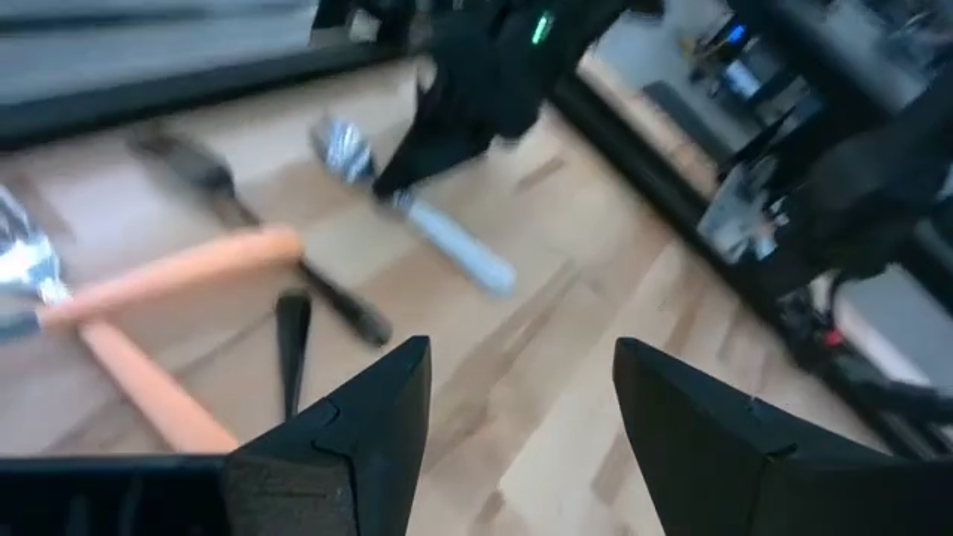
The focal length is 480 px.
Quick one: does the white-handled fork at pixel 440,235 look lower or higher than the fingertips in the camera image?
higher
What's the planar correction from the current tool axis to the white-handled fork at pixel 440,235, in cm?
left 3.8 cm / down 3.2 cm
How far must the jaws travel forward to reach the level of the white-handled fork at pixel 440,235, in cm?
roughly 21.6 cm
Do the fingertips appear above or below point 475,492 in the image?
above
